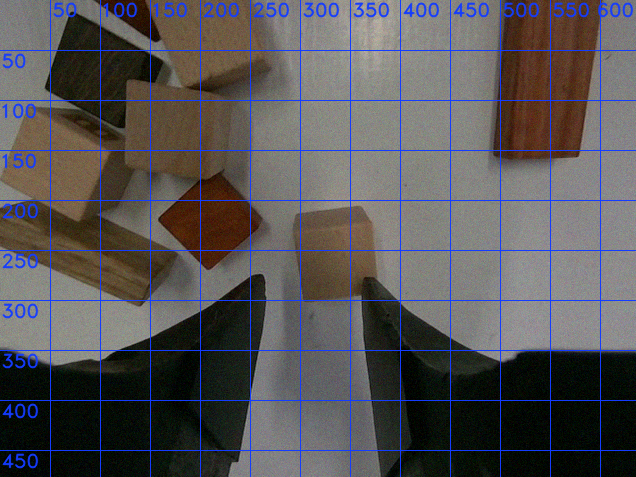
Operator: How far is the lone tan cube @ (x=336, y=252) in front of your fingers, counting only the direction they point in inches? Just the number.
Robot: 0.3
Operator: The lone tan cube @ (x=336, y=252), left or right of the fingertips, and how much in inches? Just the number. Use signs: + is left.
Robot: -0.4
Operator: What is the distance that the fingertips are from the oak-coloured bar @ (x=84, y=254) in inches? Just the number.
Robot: 3.4
